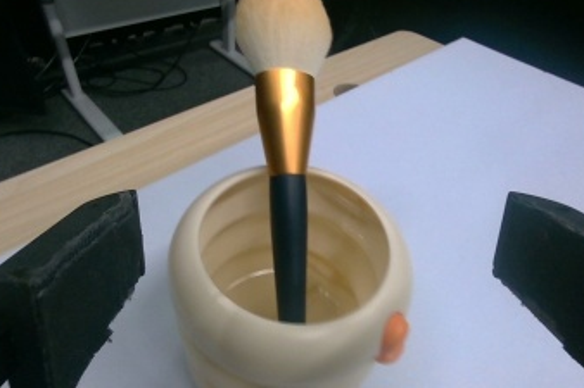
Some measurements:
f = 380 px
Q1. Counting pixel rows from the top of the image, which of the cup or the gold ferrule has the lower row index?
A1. The gold ferrule.

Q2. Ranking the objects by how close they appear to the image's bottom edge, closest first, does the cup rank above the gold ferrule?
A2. Yes.

